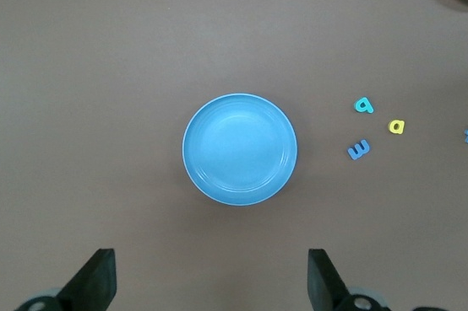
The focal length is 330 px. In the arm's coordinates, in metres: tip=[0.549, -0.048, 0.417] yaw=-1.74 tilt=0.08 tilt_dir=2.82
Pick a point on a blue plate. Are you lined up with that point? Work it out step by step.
Blue plate: at (239, 146)
Spot straight below the gripper: (230, 128)
Offset right in the image ≈ 0.016 m
Offset up in the image ≈ -0.033 m
Image right, in the arm's axes = (cos(yaw), sin(yaw)) = (cos(-1.74), sin(-1.74)) = (-0.168, -0.986)
Image up, in the arm's axes = (-sin(yaw), cos(yaw)) = (0.986, -0.168)
Move = offset right × image right + offset up × image up = 0.016 × (-0.168, -0.986) + (-0.033) × (0.986, -0.168) = (-0.035, -0.010) m
New position = tip + move = (0.549, -0.048) + (-0.035, -0.010) = (0.514, -0.058) m
Distance to move = √((-0.035)² + (-0.010)²) = 0.036 m
Lined up (within 0.02 m)? 0.036 ≥ 0.02, so no
